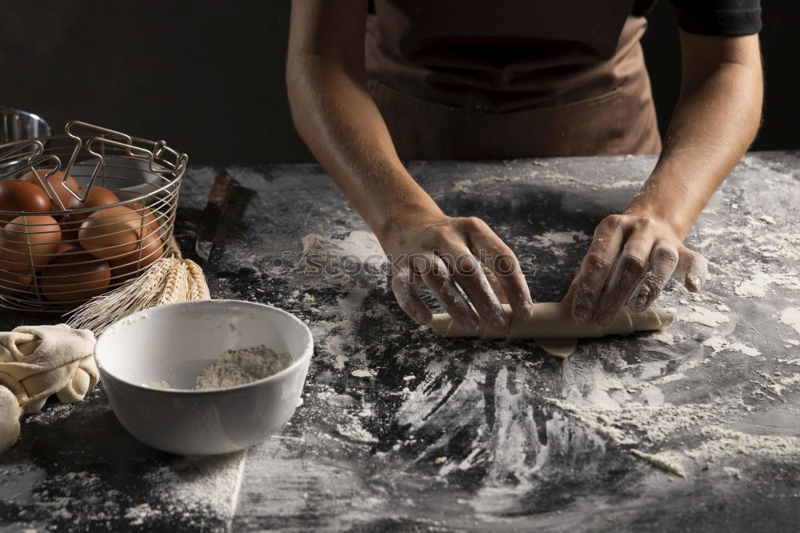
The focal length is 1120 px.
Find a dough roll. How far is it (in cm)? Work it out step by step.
Location: (560, 323)
Endpoints: (433, 328), (673, 318)
Span in pixels = √((673 - 433)² + (328 - 318)²) = 240 px
Actual span ≈ 20.3 cm
Distance from the camera = focal length · actual span / span in pixels = 1120 · 20.3 / 240 = 94.7 cm
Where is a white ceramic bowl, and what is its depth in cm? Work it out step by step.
Location: (186, 358)
Endpoints: (102, 380), (307, 369)
Span in pixels = √((307 - 102)² + (380 - 369)²) = 205 px
Actual span ≈ 15.0 cm
Distance from the camera = focal length · actual span / span in pixels = 1120 · 15.0 / 205 = 82.0 cm
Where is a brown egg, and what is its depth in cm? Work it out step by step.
Location: (74, 278)
Endpoints: (42, 285), (110, 270)
Span in pixels = √((110 - 42)² + (285 - 270)²) = 70 px
Actual span ≈ 6.0 cm
Distance from the camera = focal length · actual span / span in pixels = 1120 · 6.0 / 70 = 96.0 cm
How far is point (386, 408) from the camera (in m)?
0.857
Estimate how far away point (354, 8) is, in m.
1.146
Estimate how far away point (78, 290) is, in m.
0.958
